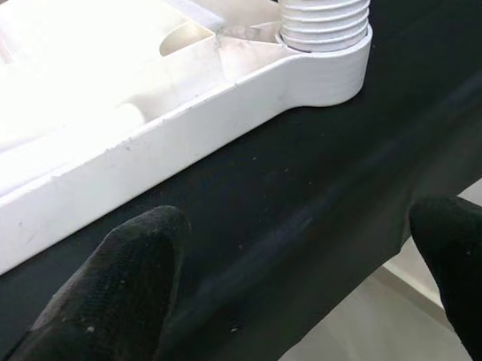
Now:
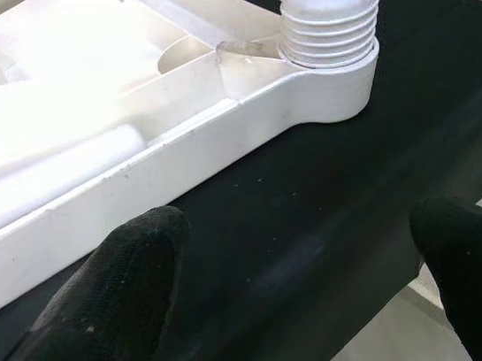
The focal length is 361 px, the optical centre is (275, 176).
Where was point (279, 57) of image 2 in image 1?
[277, 41]
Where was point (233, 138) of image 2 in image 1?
[230, 118]
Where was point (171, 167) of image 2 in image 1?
[170, 143]
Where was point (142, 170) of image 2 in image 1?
[143, 144]
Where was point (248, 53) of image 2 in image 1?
[246, 38]
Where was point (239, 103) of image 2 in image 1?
[236, 84]
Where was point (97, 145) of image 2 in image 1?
[101, 119]
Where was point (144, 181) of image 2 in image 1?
[144, 155]
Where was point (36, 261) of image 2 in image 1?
[41, 226]
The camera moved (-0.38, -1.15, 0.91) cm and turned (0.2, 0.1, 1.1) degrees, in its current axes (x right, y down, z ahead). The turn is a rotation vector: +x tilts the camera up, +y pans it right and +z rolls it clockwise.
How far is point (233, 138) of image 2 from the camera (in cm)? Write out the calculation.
Same point in image 1: (230, 118)
Lens distortion: small
With the camera's turn undone = (230, 118) rotated by (-0.2, -0.1, -1.1) degrees = (228, 120)
Parallax in y = 120 - 138 = -18 px
Pixels from centre = 120 - 176 = -56 px
Depth = (focal length × move down - pixels from centre × move ahead) / parallax = (361 × (-1.15) - (-56) × 0.91) / (-18) = (-415.15 - (-50.96)) / (-18) = -364.19 / (-18) = 20.2 cm
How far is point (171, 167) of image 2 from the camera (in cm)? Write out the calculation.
Same point in image 1: (170, 143)
Lens distortion: small
With the camera's turn undone = (170, 143) rotated by (-0.2, -0.1, -1.1) degrees = (169, 146)
Parallax in y = 146 - 167 = -21 px
Pixels from centre = 146 - 176 = -30 px
Depth = (focal length × move down - pixels from centre × move ahead) / parallax = (361 × (-1.15) - (-30) × 0.91) / (-21) = (-415.15 - (-27.3)) / (-21) = -387.85 / (-21) = 18.5 cm
